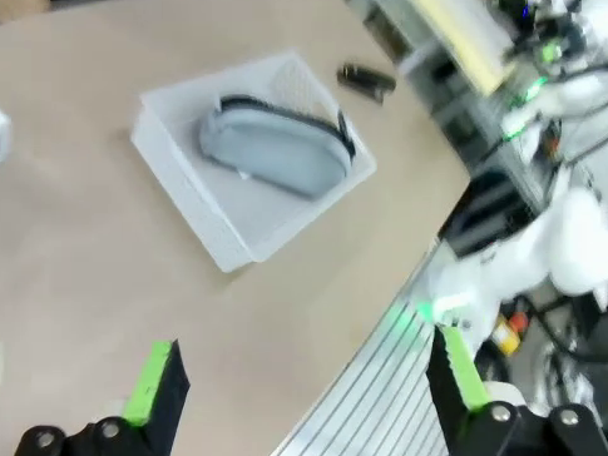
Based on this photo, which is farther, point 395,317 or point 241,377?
point 395,317

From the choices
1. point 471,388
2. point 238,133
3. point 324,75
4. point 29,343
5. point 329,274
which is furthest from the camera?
point 324,75

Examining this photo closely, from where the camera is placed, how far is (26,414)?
12.72 inches

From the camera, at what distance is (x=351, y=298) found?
623 millimetres

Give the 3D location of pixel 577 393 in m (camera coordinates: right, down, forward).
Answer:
(0.731, 0.444, 1.004)

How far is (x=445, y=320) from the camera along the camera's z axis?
0.92 m

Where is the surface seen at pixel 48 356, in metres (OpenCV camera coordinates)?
(-0.230, 0.120, 0.357)

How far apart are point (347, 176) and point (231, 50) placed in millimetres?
274

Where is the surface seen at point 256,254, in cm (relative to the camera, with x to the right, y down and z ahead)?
(-4.8, 2.8, 46.2)

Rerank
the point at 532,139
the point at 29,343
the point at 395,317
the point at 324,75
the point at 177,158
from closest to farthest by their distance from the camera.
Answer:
1. the point at 29,343
2. the point at 177,158
3. the point at 324,75
4. the point at 395,317
5. the point at 532,139

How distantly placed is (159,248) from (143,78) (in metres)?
0.23

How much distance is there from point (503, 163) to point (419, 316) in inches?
40.37

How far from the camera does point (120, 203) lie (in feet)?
1.51

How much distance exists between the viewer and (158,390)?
117 mm

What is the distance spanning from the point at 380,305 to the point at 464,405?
55.1 cm

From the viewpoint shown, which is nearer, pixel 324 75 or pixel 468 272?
pixel 324 75

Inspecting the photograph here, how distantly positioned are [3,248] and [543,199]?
1825 millimetres

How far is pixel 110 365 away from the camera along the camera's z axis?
391 mm

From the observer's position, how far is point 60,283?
1.276 ft

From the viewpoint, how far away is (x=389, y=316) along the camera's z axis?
2.806 feet

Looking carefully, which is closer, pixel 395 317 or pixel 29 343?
pixel 29 343

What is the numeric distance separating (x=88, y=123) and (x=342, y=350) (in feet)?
1.38

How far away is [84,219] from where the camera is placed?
42.8 cm
